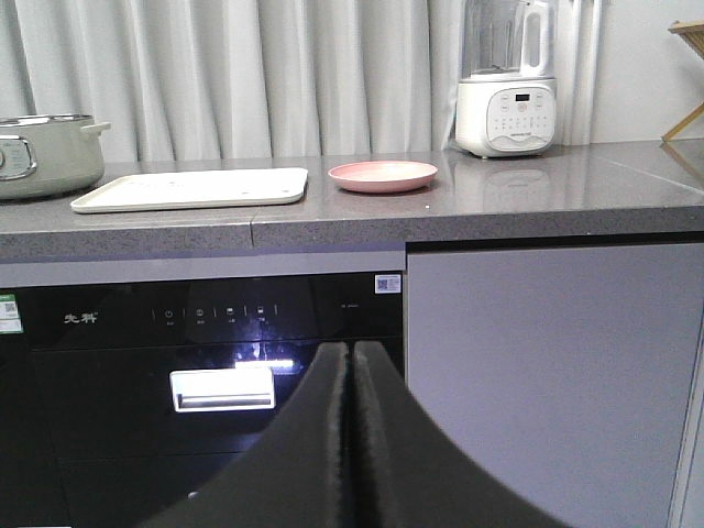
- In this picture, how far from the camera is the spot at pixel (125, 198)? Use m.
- about 0.94 m
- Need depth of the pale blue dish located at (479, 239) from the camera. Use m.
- No pale blue dish in view, so I can't say.
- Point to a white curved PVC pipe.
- No white curved PVC pipe in view, so I can't say.
